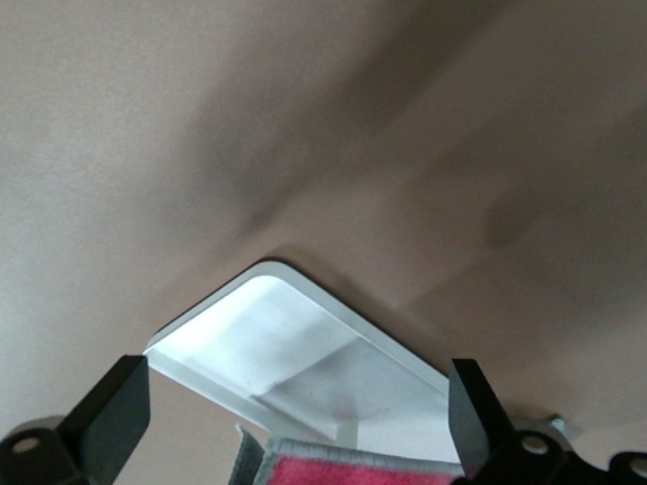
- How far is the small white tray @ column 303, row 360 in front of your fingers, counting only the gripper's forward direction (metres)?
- 0.085 m
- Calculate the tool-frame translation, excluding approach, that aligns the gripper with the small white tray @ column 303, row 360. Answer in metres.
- left by 0.005 m and down by 0.038 m
